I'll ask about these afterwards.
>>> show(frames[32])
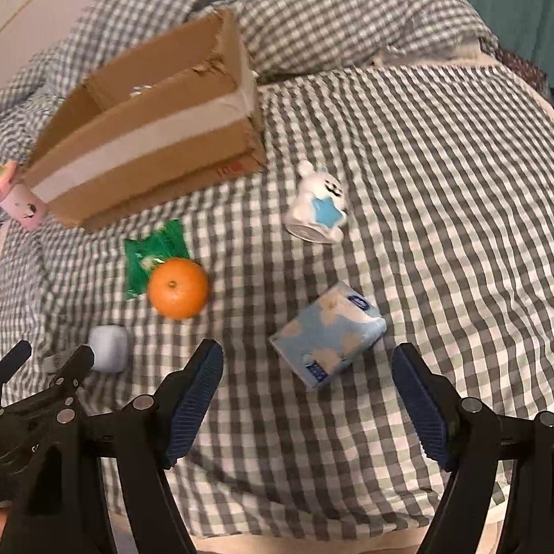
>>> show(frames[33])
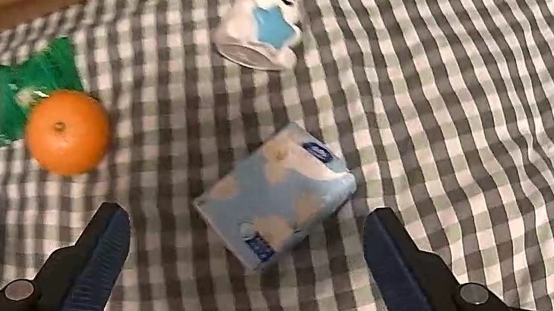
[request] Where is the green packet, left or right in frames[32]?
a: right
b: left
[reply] b
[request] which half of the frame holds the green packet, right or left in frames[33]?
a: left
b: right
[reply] a
